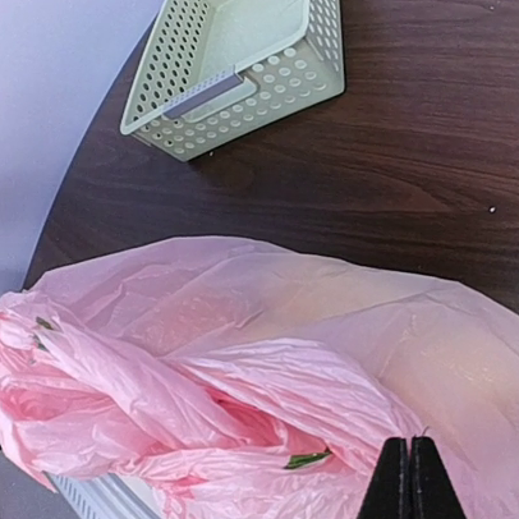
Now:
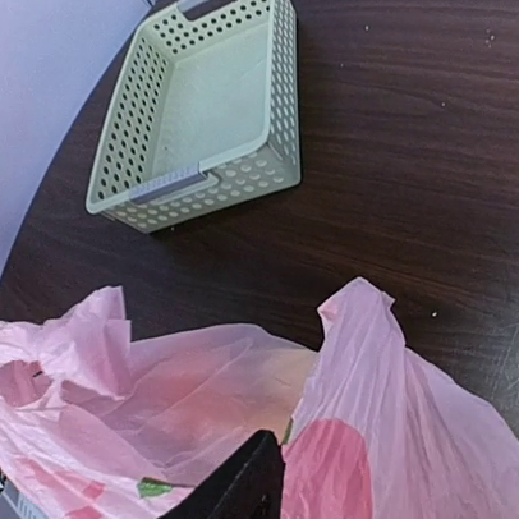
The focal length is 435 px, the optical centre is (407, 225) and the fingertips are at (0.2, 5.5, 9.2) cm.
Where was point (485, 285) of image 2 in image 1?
out of view
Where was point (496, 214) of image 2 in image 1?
out of view
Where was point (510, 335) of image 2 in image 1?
out of view
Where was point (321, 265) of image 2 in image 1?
[366, 168]
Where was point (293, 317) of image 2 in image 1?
[335, 225]
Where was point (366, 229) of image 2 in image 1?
[414, 128]
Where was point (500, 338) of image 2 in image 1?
out of view
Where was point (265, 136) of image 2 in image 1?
[303, 30]
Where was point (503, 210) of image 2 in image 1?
out of view
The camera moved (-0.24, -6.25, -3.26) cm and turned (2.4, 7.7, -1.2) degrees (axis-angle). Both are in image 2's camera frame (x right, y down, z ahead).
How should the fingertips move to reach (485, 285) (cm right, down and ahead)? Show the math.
In image 1: out of view, so can't triangulate
Depth by eye ~ 31.0 cm
Right of the camera = (x - centre x) * depth / focal length = (485 - 407) * 31.0 / 435 = 5.6 cm
Down from the camera = (y - centre y) * depth / focal length = (285 - 225) * 31.0 / 435 = 4.3 cm
Offset = (right, down, depth) - fingertips = (5.6, 4.3, 31.0) - (0.2, 5.5, 9.2) = (5.4, -1.2, 21.8) cm
Would the fingertips close on that exact spot? no
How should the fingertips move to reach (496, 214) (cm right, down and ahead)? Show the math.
In image 1: out of view, so can't triangulate
Depth by eye ~ 33.2 cm
Right of the camera = (x - centre x) * depth / focal length = (496 - 407) * 33.2 / 435 = 6.8 cm
Down from the camera = (y - centre y) * depth / focal length = (214 - 225) * 33.2 / 435 = -0.8 cm
Offset = (right, down, depth) - fingertips = (6.8, -0.8, 33.2) - (0.2, 5.5, 9.2) = (6.6, -6.3, 24.0) cm
Would the fingertips close on that exact spot? no
